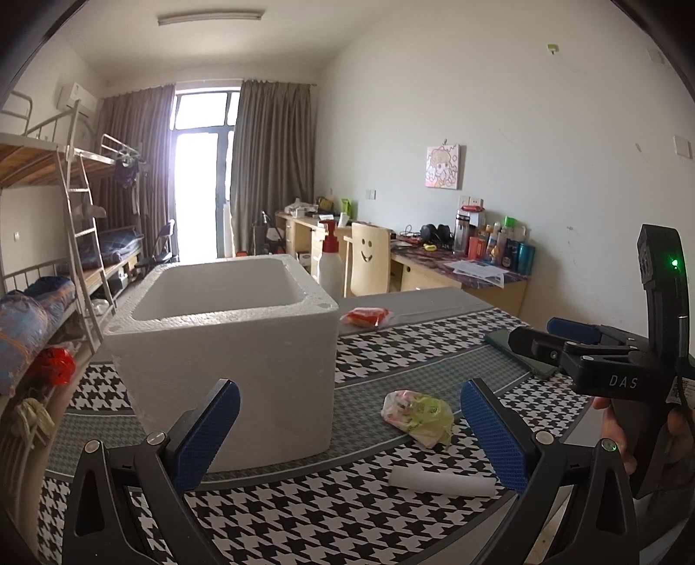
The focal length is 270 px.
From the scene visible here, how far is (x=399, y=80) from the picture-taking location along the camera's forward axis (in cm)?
162.9

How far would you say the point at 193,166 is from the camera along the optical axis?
113.88 inches

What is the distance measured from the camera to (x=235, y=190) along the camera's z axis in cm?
317.3

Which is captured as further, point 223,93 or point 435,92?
point 223,93

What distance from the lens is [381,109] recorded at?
192.9cm

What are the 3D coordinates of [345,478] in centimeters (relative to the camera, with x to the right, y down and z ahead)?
(-0.3, 16.7, 21.5)

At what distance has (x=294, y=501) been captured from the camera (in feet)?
0.608

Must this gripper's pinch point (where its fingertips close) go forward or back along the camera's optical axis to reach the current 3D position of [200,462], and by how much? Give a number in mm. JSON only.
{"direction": "back", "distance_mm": 63}

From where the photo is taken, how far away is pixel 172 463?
5.5 cm

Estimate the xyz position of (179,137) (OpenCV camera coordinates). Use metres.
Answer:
(-2.354, -2.294, 2.610)

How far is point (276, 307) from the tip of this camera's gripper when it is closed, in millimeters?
75

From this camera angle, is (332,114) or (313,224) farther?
(332,114)

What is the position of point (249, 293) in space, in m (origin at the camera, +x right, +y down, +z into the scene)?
(-0.117, -0.011, 0.301)

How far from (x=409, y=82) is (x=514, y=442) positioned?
7.729ft

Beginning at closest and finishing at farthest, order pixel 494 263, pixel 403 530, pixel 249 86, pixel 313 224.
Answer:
pixel 403 530 < pixel 494 263 < pixel 313 224 < pixel 249 86

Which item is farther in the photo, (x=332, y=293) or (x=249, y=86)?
(x=249, y=86)

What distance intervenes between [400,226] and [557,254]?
125.1 centimetres

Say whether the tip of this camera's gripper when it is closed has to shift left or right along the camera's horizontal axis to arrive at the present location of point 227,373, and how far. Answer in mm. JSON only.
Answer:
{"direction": "left", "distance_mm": 82}

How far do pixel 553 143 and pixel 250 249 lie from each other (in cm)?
353.5

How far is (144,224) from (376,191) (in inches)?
116.06

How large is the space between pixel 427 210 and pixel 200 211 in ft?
10.073

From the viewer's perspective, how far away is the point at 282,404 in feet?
0.635

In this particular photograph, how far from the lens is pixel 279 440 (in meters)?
0.208

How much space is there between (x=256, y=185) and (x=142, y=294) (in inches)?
143.67

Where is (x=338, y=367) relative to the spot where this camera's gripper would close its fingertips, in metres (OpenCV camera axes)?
(-0.015, 0.060, 0.256)

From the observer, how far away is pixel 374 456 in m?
0.241

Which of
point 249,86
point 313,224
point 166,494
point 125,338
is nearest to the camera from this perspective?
point 166,494
